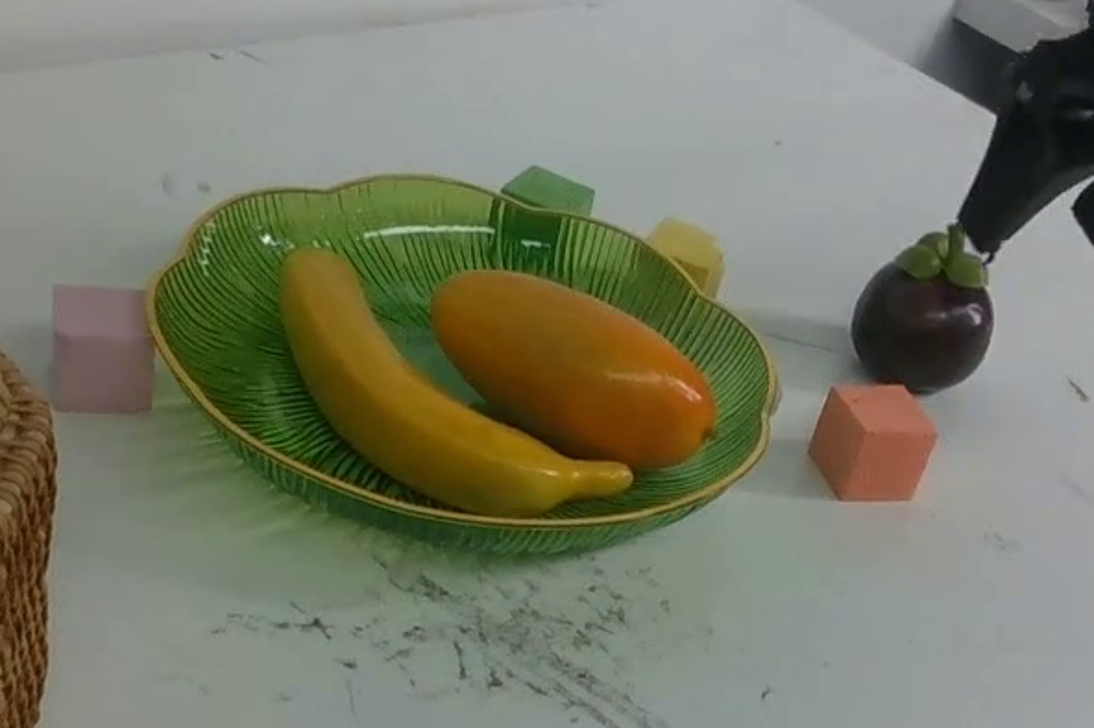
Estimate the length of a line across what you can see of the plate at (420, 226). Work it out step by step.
Real size ~ 24.0 cm
Edge pixels: (155, 278), (762, 453)
Size in the image = sqrt((762 - 155)**2 + (453 - 278)**2) = 632 px
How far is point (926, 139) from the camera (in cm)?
103.9
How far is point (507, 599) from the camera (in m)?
0.61
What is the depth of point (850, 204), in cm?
93.7
